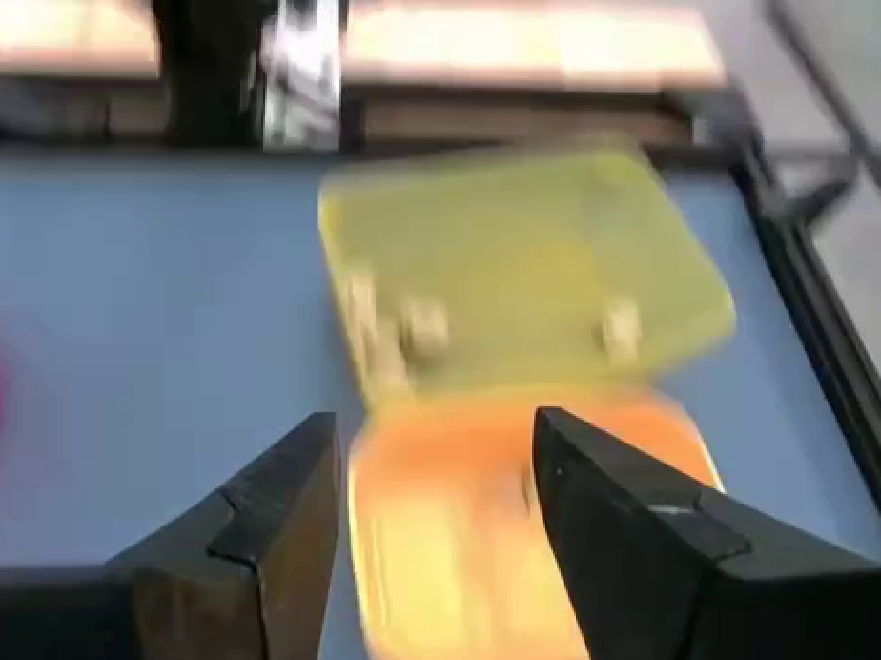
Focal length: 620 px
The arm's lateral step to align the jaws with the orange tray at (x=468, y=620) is 3.1cm right.
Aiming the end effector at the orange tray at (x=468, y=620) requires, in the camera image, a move down.
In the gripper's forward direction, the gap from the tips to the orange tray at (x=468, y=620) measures 11.7cm.
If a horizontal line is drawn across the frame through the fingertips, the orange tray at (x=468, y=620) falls below it.
